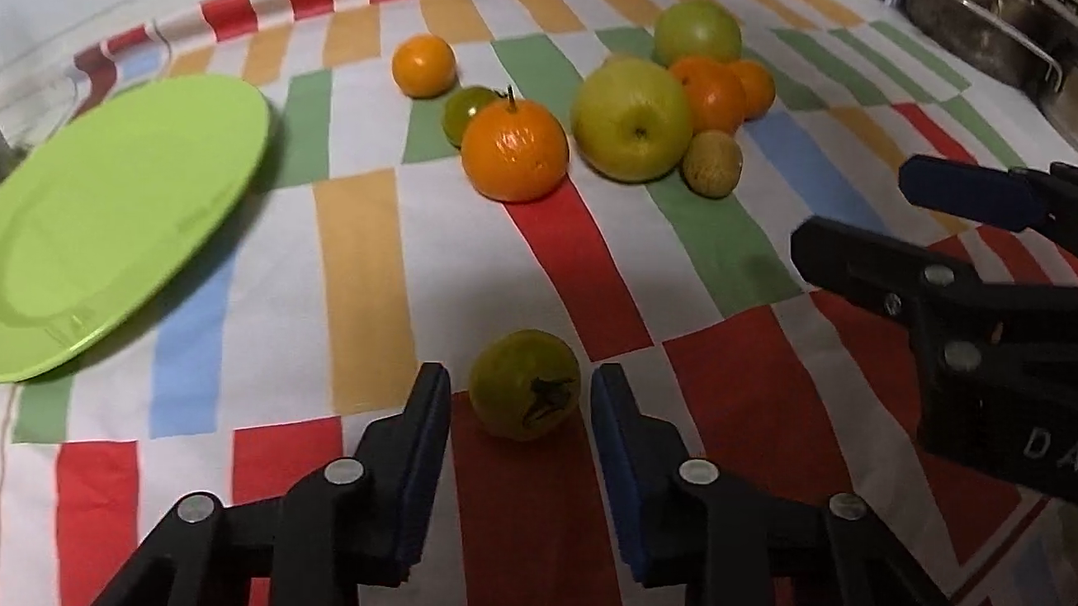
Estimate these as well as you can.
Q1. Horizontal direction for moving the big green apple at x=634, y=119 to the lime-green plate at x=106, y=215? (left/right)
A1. Left

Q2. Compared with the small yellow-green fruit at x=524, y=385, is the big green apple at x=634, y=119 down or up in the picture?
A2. Up

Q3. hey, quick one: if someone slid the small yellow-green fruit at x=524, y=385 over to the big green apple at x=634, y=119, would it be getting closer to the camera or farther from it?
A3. Farther

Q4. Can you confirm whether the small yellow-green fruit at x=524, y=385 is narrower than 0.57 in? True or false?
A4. False

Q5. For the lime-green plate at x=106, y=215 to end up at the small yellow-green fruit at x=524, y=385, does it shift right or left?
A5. Right

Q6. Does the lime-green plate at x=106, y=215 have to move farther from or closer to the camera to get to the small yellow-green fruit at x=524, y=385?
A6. Closer

